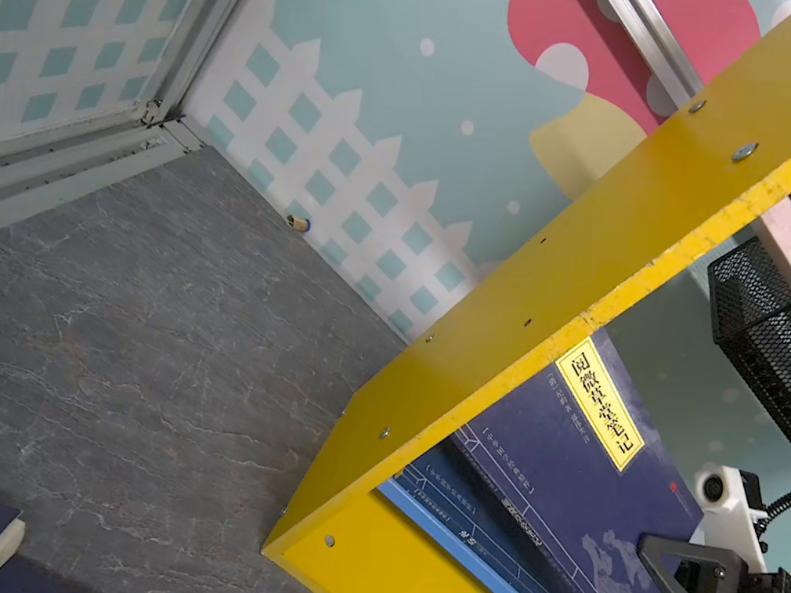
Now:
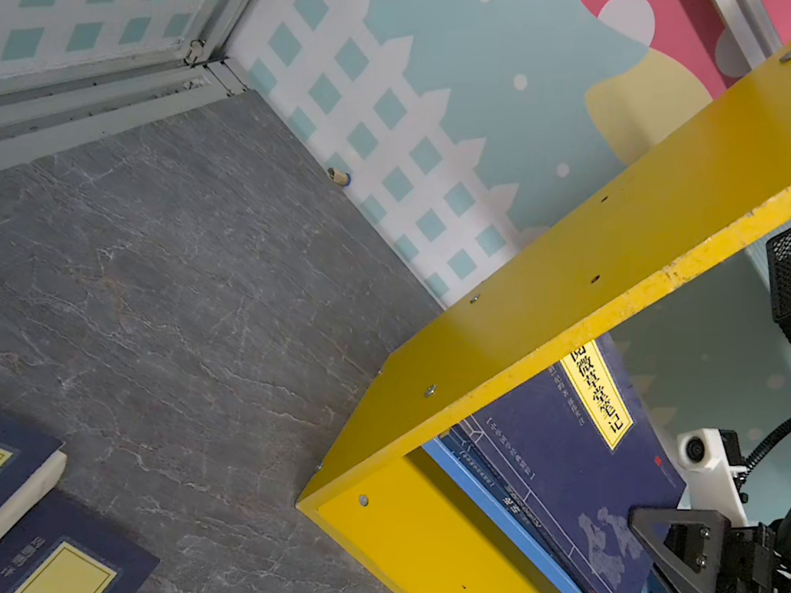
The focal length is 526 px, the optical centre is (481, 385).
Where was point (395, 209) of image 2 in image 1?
[355, 251]
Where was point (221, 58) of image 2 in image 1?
[177, 116]
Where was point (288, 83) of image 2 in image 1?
[245, 137]
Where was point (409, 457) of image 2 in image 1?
[373, 495]
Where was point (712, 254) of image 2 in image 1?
[622, 300]
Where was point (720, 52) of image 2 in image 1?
[650, 95]
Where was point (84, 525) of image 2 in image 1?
[45, 589]
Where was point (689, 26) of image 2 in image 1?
[620, 71]
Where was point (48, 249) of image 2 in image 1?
[6, 319]
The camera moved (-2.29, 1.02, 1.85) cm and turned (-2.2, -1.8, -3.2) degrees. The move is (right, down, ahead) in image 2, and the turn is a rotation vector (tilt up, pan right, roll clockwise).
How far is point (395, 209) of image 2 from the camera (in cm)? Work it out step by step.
Match in image 1: (355, 251)
Lens distortion: small, but non-square pixels can throw off triangulation
Depth by eye ≈ 66.3 cm
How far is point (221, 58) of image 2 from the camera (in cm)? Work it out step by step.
Match in image 1: (177, 116)
Lens distortion: small, but non-square pixels can throw off triangulation
Depth by eye ≈ 59.6 cm
